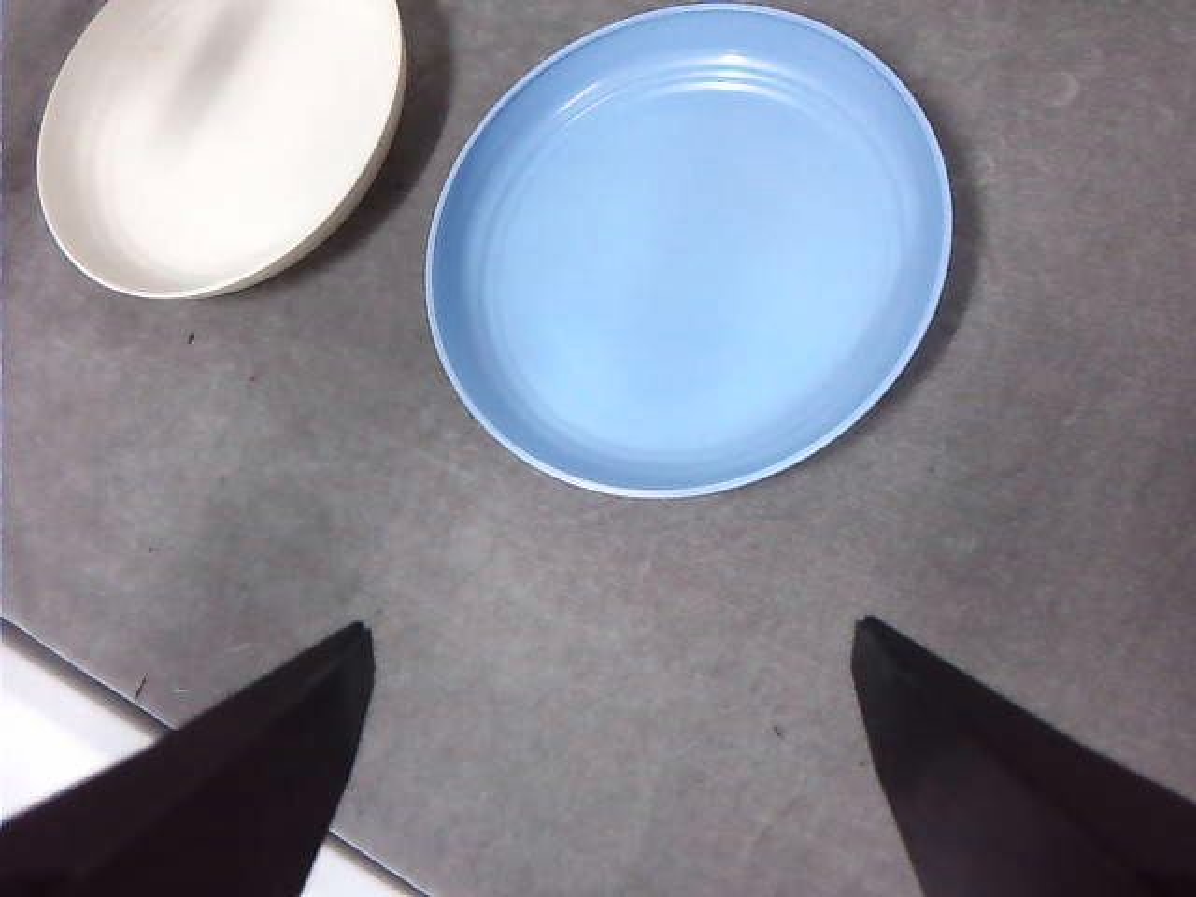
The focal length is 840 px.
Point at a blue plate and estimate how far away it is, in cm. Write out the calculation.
Position in the image: (688, 242)
Edges: (464, 400), (915, 100)
Apparent size = √((915 - 464)² + (400 - 100)²) = 542 px
Physical size ≈ 19.9 cm
Depth = focal length × physical size / apparent size = 840 × 19.9 / 542 = 30.8 cm
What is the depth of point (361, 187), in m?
0.38
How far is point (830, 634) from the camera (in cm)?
29.5
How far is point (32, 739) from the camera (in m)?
0.37
